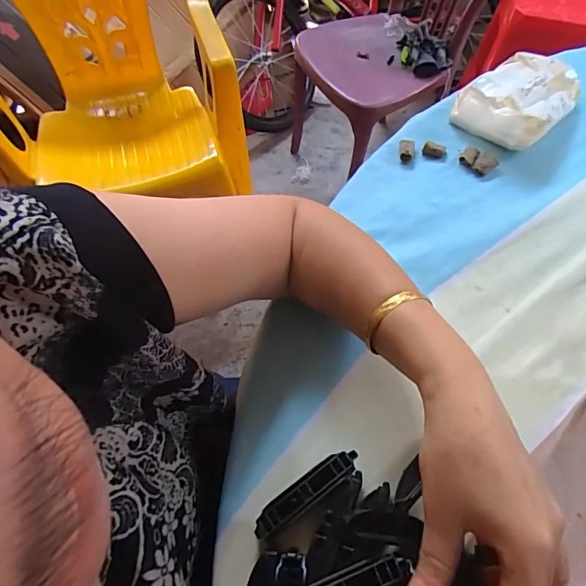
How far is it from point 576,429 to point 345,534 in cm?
19.0

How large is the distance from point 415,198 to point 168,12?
5.074 feet

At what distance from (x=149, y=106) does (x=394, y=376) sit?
118.9 centimetres

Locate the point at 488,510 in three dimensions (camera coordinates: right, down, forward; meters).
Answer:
(0.094, 0.104, 0.212)

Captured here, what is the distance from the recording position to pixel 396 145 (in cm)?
48.2

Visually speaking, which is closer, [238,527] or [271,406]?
[238,527]

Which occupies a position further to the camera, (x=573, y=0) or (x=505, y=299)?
(x=573, y=0)

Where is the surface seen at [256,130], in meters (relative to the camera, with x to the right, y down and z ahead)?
(-0.138, -0.632, 1.675)

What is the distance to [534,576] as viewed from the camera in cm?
20.3

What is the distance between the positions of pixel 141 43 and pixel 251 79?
526 millimetres

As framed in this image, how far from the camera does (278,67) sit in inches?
66.62

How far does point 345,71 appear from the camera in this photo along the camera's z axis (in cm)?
126.4

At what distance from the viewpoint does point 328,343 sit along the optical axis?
1.204 feet

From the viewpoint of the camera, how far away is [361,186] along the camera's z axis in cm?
46.2

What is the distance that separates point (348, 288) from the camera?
31.1 cm

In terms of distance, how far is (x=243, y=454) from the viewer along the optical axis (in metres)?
0.345

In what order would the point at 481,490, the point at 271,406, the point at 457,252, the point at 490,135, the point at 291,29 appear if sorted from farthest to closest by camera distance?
1. the point at 291,29
2. the point at 490,135
3. the point at 457,252
4. the point at 271,406
5. the point at 481,490

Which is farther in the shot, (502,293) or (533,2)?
(533,2)

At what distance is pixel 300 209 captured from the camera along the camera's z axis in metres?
0.355

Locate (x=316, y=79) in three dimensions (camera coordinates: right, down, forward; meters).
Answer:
(0.067, -0.603, 1.198)

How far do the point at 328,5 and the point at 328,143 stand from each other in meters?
0.974

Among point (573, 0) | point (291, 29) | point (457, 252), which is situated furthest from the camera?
point (291, 29)

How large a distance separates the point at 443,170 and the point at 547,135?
0.132m
